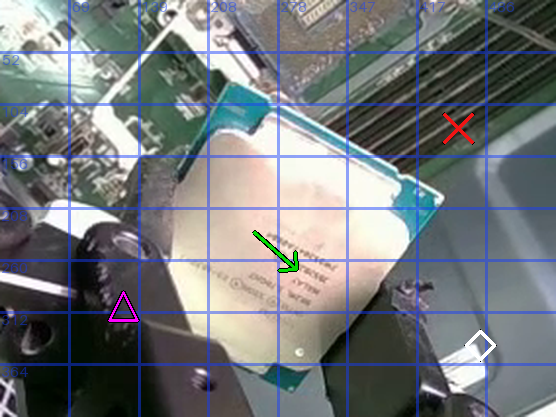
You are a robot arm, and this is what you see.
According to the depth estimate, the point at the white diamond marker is 0.25m from the camera.
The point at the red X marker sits 0.32m from the camera.
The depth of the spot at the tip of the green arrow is 0.15m.
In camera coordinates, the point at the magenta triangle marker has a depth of 0.10m.
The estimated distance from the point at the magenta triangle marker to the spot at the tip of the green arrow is 0.05m.
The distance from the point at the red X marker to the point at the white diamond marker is 0.11m.
